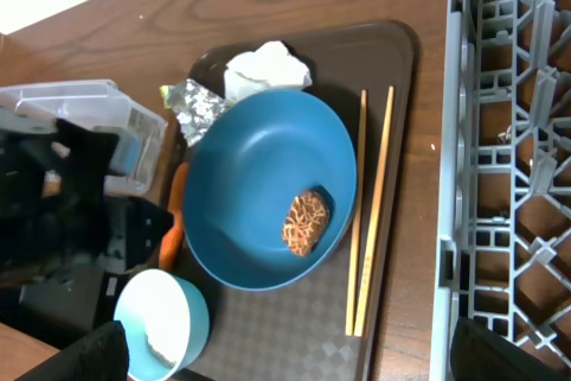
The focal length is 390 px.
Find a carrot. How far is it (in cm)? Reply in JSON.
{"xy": [171, 253], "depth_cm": 47.2}
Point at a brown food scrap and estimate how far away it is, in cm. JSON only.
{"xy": [308, 217], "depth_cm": 37.4}
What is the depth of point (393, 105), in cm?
37.8
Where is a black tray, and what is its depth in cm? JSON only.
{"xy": [281, 366], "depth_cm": 38.4}
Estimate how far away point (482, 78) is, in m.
0.330
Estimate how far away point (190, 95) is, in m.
0.473
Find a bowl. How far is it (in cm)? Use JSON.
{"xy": [276, 150], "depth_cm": 43.2}
